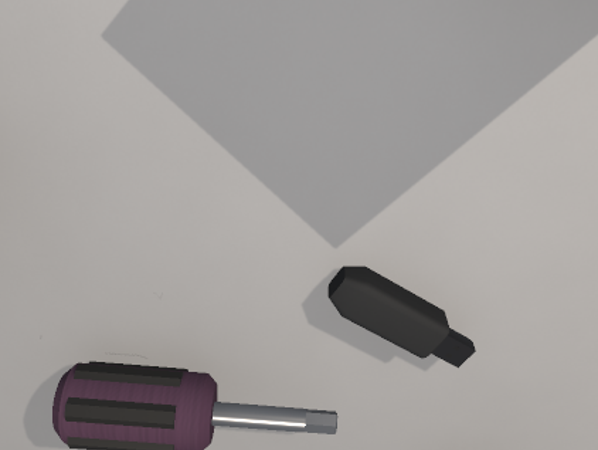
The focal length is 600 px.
The camera is separated from the plug at pixel (397, 315) by 0.166 m.
As the crow flies, the plug at pixel (397, 315) to the screwdriver at pixel (160, 410) is 0.073 m.
From the lens, the screwdriver at pixel (160, 410) is about 0.171 m away.
The point at (92, 105) appears at a camera distance of 0.152 m.
